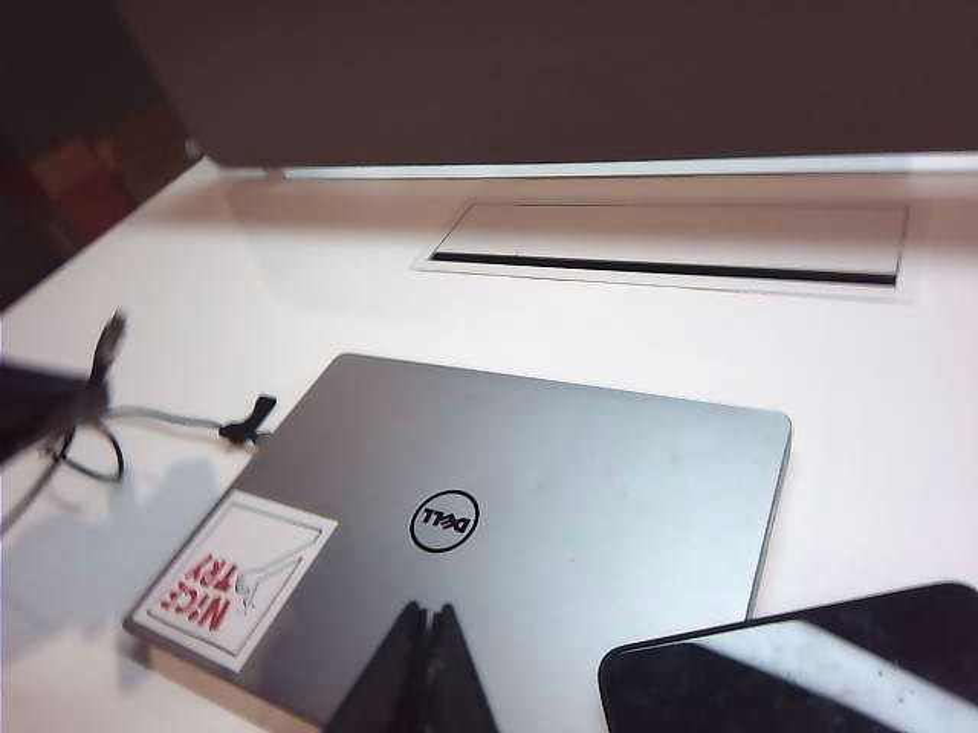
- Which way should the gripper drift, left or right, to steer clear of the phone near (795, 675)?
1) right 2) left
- 2)
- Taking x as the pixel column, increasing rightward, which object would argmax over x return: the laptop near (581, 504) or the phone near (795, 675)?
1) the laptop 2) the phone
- 2)
